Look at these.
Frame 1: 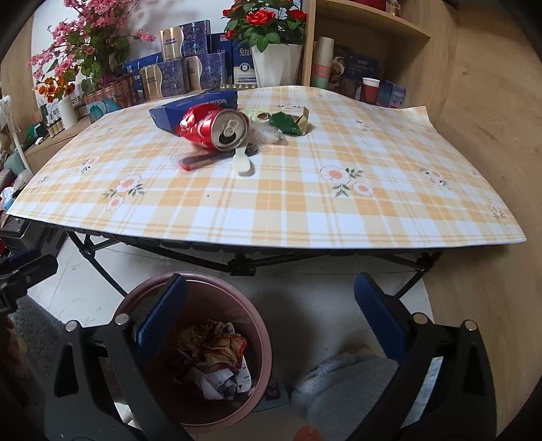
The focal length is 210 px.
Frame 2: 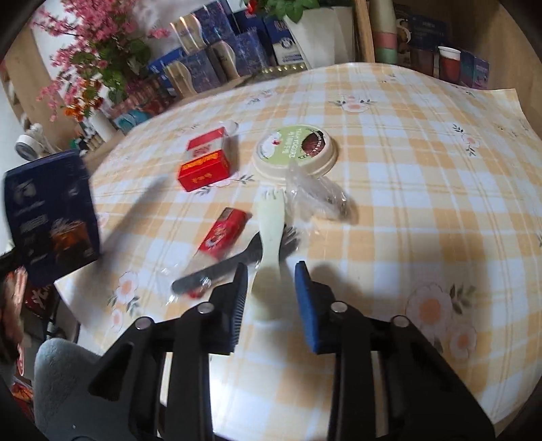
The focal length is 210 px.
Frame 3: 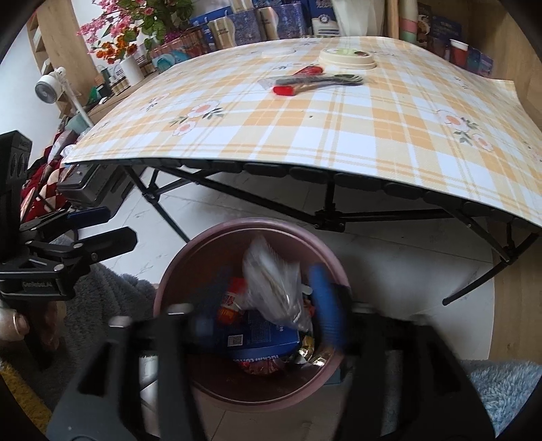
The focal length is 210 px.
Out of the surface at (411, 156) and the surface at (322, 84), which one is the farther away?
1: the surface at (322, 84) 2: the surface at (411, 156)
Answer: 1
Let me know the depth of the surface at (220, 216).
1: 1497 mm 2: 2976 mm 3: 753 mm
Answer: 3
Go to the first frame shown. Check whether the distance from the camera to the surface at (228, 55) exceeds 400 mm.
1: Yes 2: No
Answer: 1
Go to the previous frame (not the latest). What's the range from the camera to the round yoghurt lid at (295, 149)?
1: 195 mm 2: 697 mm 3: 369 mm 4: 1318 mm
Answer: 1
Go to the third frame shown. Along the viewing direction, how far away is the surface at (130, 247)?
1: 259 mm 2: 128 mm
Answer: 2
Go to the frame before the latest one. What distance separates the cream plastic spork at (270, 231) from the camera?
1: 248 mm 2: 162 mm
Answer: 2
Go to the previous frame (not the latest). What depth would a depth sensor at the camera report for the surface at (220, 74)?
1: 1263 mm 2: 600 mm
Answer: 2
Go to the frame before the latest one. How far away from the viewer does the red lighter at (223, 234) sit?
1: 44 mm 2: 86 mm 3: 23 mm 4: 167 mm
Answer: 4
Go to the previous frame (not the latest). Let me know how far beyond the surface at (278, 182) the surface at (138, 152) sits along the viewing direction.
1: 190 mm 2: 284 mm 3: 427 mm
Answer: 1
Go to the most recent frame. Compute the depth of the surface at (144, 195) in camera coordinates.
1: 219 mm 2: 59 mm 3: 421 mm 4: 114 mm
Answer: 3
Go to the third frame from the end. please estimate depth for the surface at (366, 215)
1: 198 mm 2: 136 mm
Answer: 1
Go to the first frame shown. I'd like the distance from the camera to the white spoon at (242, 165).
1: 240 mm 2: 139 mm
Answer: 1
